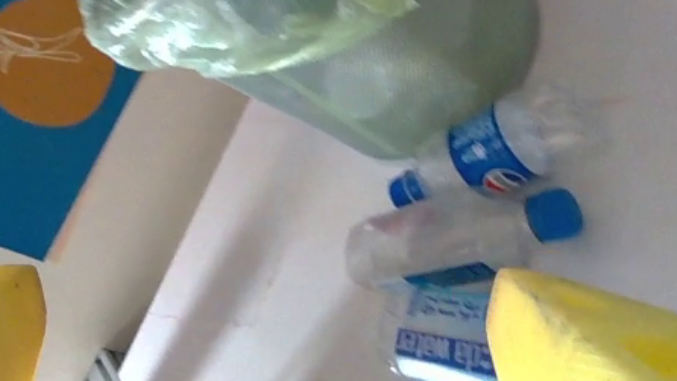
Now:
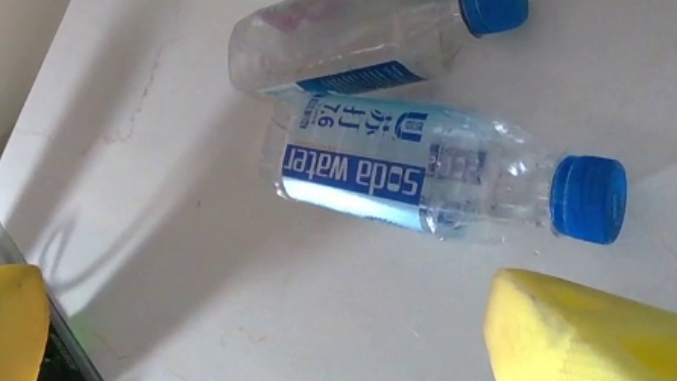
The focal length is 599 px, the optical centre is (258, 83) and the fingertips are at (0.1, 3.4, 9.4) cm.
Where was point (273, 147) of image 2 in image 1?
[387, 331]
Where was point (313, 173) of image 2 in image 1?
[420, 353]
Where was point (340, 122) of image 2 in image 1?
[440, 310]
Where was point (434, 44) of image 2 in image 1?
[512, 249]
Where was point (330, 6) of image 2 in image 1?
[426, 217]
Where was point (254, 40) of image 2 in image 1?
[366, 242]
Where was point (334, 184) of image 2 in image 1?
[438, 362]
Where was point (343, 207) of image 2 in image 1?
out of view
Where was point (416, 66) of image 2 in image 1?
[497, 265]
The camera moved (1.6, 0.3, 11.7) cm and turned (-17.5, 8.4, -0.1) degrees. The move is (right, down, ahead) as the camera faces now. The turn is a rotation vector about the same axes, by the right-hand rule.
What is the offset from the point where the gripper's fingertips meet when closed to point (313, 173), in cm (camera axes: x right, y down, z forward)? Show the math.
In image 1: (420, 353)
Lens distortion: small, but there's too little parallax to triangulate reliably
Estimated depth ≈ 28.2 cm
Right of the camera = (x - centre x) · depth / focal length = (313 - 258) · 28.2 / 599 = 2.6 cm
Down from the camera = (y - centre y) · depth / focal length = (173 - 83) · 28.2 / 599 = 4.2 cm
From the fingertips = (right, down, depth) - fingertips = (2.6, 4.2, 28.2) - (0.1, 3.4, 9.4) = (2.5, 0.8, 18.8) cm
Between the fingers? no
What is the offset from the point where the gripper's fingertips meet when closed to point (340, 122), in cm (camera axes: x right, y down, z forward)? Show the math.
In image 1: (440, 310)
Lens distortion: small
Corrected for the turn = (440, 310) rotated by (17.5, -8.4, 0.1) degrees = (339, 113)
Shift in y = 113 - 122 = -9 px, too small to triangulate
Estimated depth ≈ 28.2 cm
Right of the camera = (x - centre x) · depth / focal length = (340 - 258) · 28.2 / 599 = 3.9 cm
Down from the camera = (y - centre y) · depth / focal length = (122 - 83) · 28.2 / 599 = 1.8 cm
From the fingertips = (right, down, depth) - fingertips = (3.9, 1.8, 28.2) - (0.1, 3.4, 9.4) = (3.8, -1.6, 18.8) cm
Between the fingers? no
